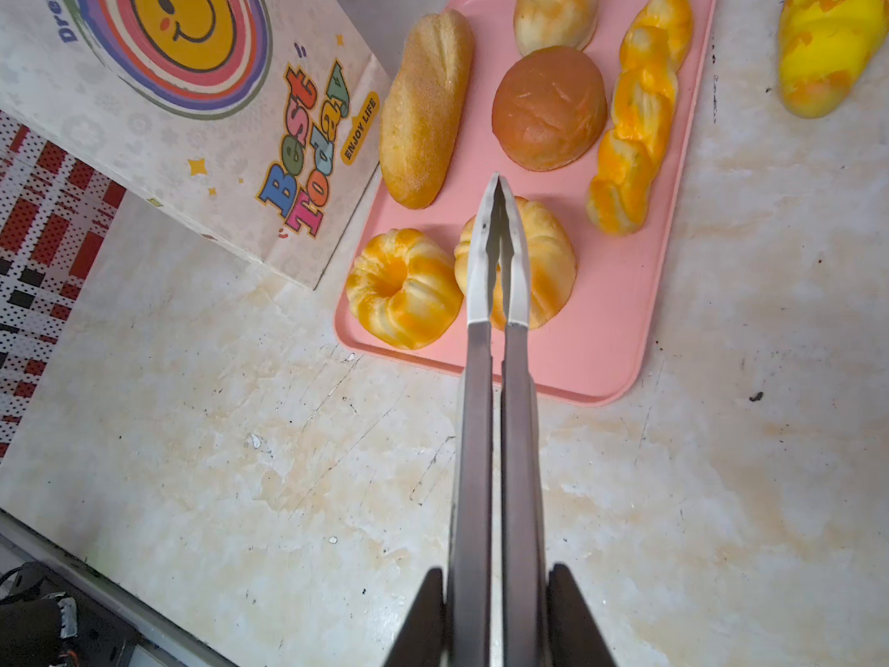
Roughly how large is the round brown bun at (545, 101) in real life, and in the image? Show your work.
Physical span ~ 8.5 cm
Edges: (521, 59), (578, 156)
Span in pixels = sqrt((578 - 521)**2 + (156 - 59)**2) = 113 px
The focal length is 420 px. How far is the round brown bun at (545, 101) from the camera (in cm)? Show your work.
Distance from the camera = focal length * physical span / span in pixels = 420 * 8.5 / 113 = 31.6 cm
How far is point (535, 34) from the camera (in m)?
0.354
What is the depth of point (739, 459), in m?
0.249
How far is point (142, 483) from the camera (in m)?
0.428
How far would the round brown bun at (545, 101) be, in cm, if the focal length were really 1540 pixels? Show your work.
Distance from the camera = focal length * physical span / span in pixels = 1540 * 8.5 / 113 = 115.8 cm
